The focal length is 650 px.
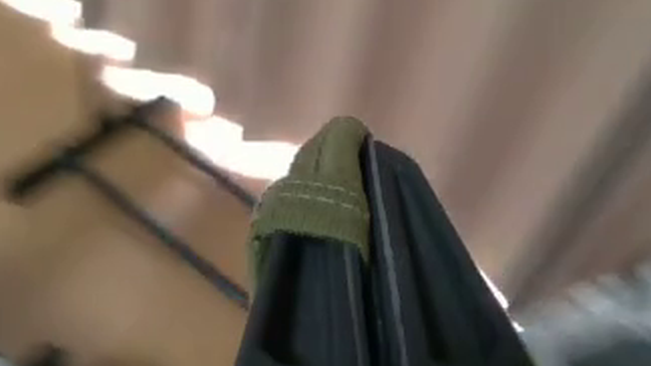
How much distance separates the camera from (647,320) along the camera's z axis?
2.349 feet

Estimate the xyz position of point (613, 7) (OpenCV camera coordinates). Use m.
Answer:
(0.302, -0.184, 0.693)

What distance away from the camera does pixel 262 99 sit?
112.4cm

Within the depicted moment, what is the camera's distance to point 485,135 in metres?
0.894

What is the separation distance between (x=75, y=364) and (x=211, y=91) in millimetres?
518

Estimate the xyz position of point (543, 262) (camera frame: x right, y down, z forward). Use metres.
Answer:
(0.321, 0.117, 0.970)

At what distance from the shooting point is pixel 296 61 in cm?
104.4

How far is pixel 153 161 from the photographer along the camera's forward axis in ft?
3.816

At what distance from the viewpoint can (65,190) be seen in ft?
3.598

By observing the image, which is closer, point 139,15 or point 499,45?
point 499,45

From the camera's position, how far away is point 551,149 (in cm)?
84.7

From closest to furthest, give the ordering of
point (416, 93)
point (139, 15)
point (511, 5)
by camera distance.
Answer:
point (511, 5)
point (416, 93)
point (139, 15)

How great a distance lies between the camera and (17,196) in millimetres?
1078

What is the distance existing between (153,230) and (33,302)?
214mm

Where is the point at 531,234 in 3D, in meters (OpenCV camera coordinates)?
(0.298, 0.074, 0.953)

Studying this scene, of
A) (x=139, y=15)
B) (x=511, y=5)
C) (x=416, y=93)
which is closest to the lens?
(x=511, y=5)

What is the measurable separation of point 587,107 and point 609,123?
0.102ft

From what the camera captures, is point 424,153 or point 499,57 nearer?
point 499,57

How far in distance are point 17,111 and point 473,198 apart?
827 millimetres

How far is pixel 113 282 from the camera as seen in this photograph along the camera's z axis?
1.006m

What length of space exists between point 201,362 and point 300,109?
44.1 centimetres

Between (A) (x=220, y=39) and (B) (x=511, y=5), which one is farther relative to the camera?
(A) (x=220, y=39)

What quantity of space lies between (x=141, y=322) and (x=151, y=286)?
0.062 metres
